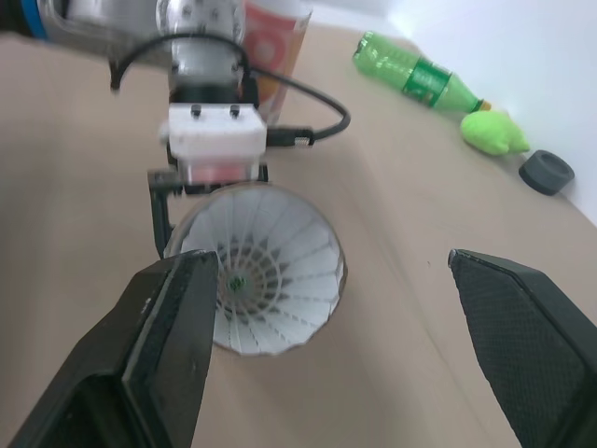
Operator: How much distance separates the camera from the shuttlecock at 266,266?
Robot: about 0.165 metres
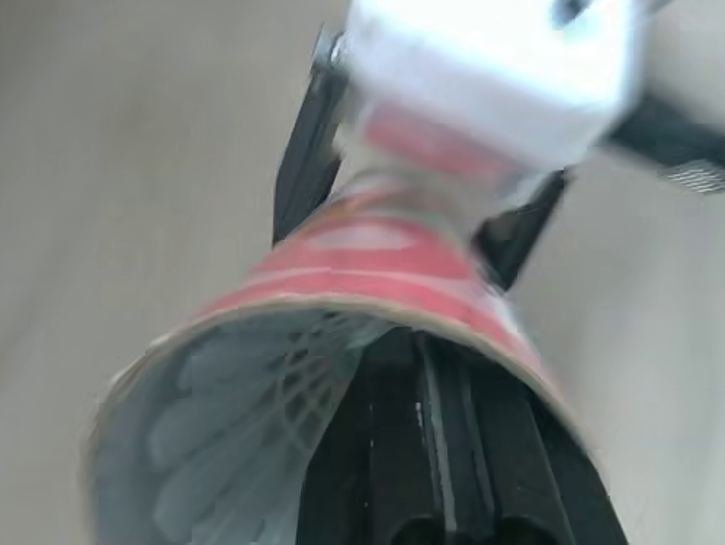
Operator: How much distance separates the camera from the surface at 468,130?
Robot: about 0.093 metres
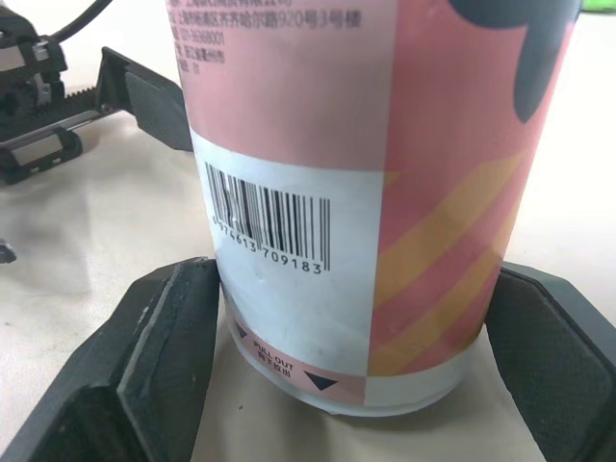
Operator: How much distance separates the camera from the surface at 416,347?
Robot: about 0.068 metres
